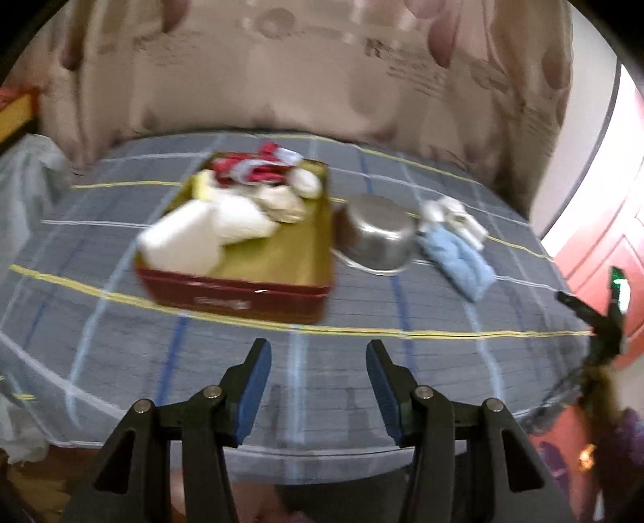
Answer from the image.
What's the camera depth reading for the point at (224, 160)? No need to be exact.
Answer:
25 cm
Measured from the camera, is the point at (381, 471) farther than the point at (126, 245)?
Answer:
Nope
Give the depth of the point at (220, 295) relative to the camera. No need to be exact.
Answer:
18 cm
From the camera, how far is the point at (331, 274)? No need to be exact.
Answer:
19 cm
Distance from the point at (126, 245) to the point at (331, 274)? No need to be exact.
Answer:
25 cm
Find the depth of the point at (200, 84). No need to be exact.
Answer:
35 cm
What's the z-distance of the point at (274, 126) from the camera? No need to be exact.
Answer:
46 cm
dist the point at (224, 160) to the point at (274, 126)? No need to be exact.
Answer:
29 cm
